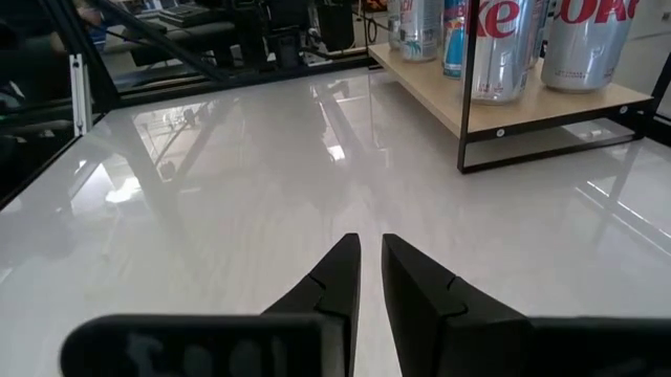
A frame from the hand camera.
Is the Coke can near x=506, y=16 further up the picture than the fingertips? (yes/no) yes
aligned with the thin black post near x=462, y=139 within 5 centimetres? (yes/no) no
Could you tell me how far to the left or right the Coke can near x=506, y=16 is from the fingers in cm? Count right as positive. +14.4
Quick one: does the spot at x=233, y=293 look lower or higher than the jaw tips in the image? lower
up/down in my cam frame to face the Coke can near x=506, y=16 up
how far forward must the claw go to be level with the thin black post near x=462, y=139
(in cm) 23.0
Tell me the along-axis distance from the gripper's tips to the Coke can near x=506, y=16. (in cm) 25.1
